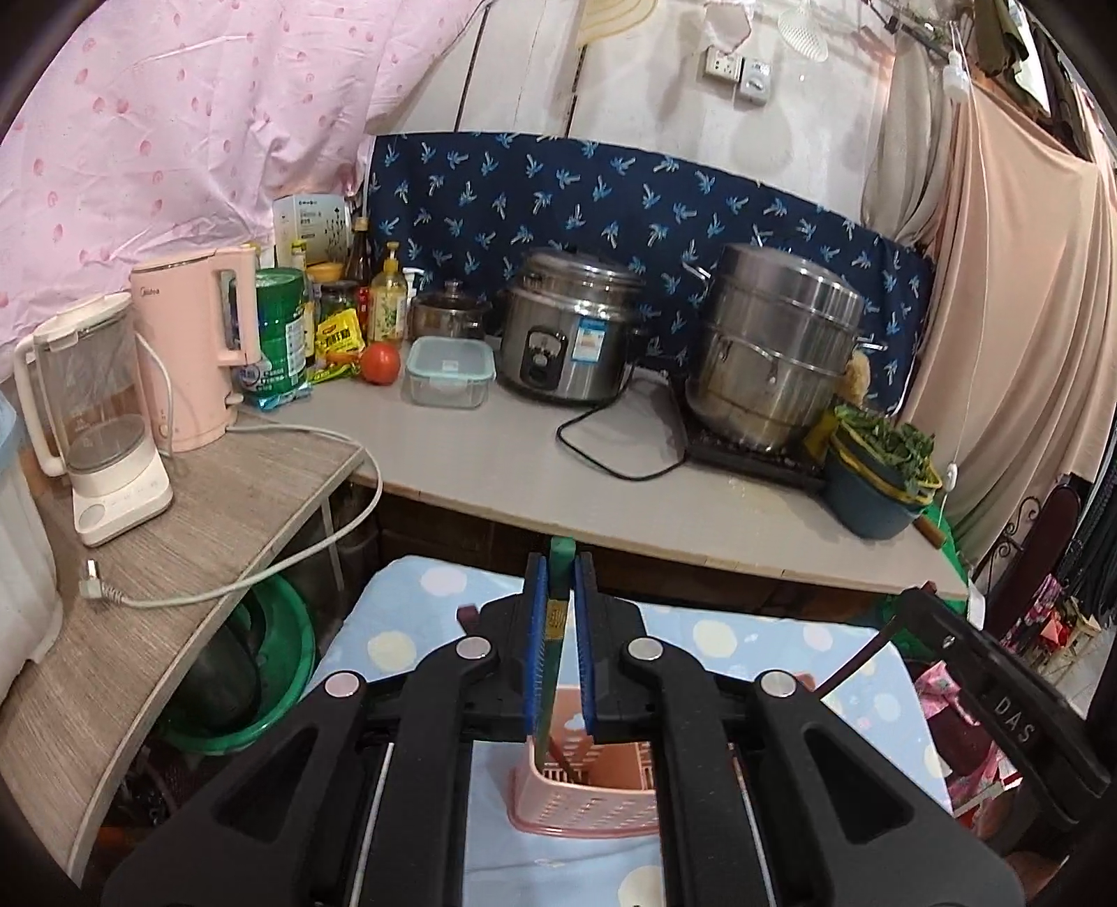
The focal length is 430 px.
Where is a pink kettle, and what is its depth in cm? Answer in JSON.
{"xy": [197, 349], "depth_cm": 37.3}
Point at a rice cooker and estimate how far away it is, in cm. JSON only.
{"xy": [570, 328], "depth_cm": 69.0}
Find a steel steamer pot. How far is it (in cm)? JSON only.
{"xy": [782, 349], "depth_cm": 57.8}
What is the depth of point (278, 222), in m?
0.67
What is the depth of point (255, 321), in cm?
41.9
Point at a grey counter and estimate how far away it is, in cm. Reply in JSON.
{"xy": [503, 452], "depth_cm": 61.1}
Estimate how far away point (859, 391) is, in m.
0.70
